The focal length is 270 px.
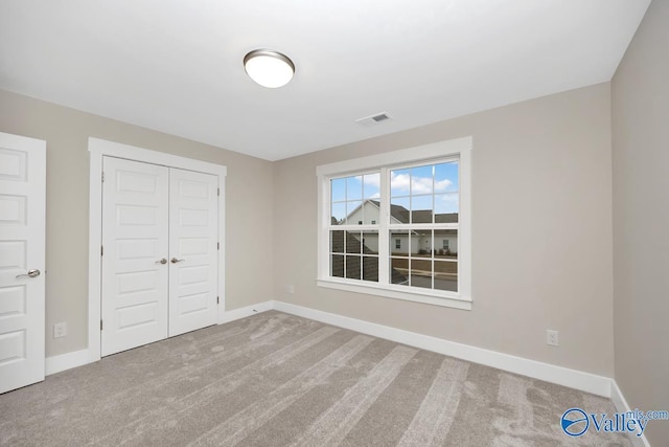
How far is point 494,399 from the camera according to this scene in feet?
6.97

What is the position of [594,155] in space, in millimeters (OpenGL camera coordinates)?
(2167, 567, -2242)

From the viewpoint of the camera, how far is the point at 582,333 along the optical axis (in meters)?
2.26

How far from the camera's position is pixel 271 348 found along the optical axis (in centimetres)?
304

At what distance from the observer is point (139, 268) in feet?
10.2

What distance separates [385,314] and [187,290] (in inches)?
102

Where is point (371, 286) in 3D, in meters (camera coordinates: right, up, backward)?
(0.48, -0.82, -3.51)

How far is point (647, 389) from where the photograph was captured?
5.18ft

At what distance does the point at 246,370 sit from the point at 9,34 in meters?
2.99

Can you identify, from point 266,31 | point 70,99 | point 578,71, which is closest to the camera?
point 266,31

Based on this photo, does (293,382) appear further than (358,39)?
Yes

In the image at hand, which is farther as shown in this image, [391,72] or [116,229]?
[116,229]

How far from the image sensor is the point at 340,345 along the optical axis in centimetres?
312

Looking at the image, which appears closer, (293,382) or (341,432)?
(341,432)

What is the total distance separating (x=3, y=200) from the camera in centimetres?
224

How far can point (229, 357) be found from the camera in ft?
9.27

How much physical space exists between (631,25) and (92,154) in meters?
4.50

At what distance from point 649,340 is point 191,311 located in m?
4.26

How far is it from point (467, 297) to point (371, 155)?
203 centimetres

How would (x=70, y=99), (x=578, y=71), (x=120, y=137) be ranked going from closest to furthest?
1. (x=578, y=71)
2. (x=70, y=99)
3. (x=120, y=137)

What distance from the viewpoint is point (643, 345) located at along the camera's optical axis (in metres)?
1.63

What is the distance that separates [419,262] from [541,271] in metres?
1.17

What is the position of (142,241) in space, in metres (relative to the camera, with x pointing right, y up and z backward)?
(-2.24, -0.21, -3.14)
